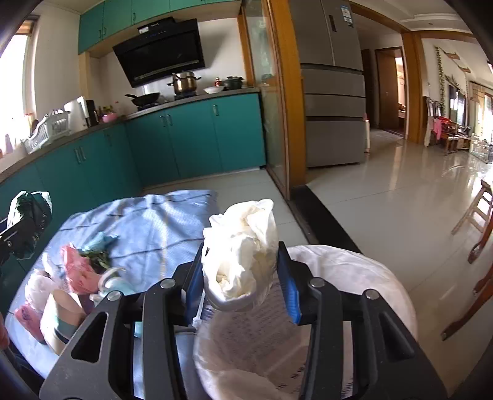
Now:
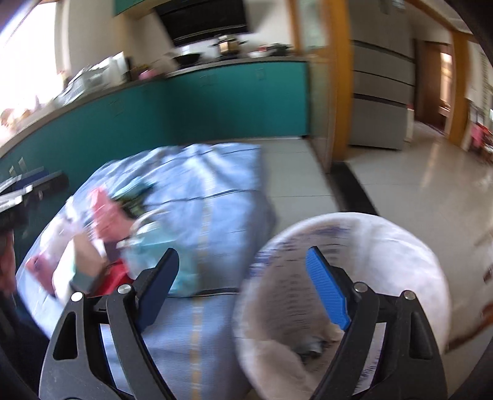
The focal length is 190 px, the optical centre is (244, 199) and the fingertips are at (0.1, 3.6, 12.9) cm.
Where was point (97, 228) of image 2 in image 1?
[71, 283]
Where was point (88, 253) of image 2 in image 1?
[66, 305]
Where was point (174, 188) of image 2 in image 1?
[135, 241]
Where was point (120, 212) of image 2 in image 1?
[89, 267]
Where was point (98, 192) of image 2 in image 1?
[69, 251]
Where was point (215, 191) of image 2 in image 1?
[170, 241]
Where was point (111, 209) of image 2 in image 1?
[81, 265]
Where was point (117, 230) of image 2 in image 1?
[88, 284]
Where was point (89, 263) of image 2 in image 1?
[69, 313]
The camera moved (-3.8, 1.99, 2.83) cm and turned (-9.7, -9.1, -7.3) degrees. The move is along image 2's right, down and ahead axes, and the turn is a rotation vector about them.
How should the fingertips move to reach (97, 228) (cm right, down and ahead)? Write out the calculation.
In image 1: (71, 283)
Lens distortion: too large to triangulate
Depth by eye ≈ 17.9 cm
Right of the camera ≈ -17.9 cm
Down from the camera ≈ 3.6 cm
From the fingertips = (right, down, depth) − fingertips = (-17.9, 3.6, 17.9) − (0.1, 3.6, 12.9) = (-18.0, 0.0, 5.0) cm
Would closing now pinch that exact spot? no
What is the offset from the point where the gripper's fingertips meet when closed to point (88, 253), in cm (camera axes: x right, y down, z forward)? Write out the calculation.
In image 1: (66, 305)
Lens distortion: too large to triangulate
Depth by eye ≈ 15.8 cm
Right of the camera ≈ -18.1 cm
Down from the camera ≈ 6.2 cm
From the fingertips = (right, down, depth) − fingertips = (-18.1, 6.2, 15.8) − (0.1, 3.6, 12.9) = (-18.2, 2.6, 2.9) cm
Would closing now pinch that exact spot? no
